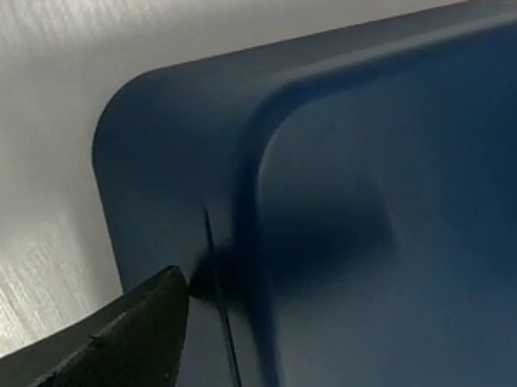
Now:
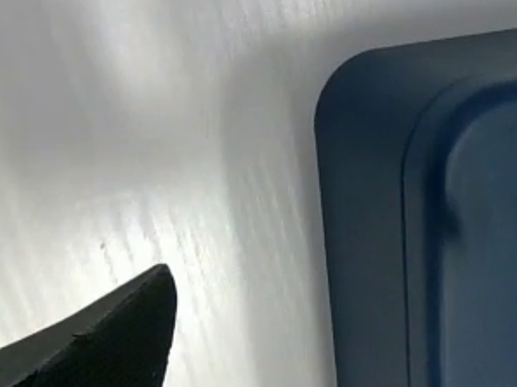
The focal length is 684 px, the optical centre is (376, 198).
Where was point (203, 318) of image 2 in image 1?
out of view
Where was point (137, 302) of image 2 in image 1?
on the gripper
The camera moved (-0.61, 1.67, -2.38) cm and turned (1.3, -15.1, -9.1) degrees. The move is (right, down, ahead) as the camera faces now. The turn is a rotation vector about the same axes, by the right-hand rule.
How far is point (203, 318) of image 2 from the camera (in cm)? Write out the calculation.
Same point in image 1: out of view, so can't triangulate
Depth ≈ 21.0 cm
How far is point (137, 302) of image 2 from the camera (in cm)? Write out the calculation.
Same point in image 1: it moves with the camera, so can't triangulate
Depth ≈ 12.2 cm
